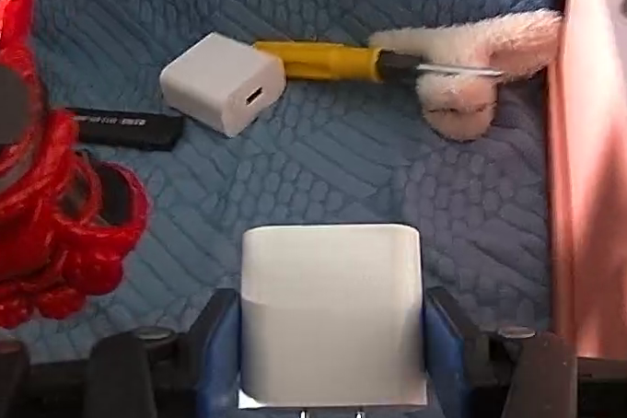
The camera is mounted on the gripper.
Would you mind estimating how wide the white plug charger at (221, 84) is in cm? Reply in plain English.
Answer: The real width of the white plug charger at (221, 84) is roughly 6.2 cm.
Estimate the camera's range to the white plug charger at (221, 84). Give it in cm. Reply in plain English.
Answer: The white plug charger at (221, 84) lies at roughly 37.3 cm from the camera.
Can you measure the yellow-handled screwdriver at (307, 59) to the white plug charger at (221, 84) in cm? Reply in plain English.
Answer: As the crow flies, the yellow-handled screwdriver at (307, 59) to the white plug charger at (221, 84) is 5.3 cm.
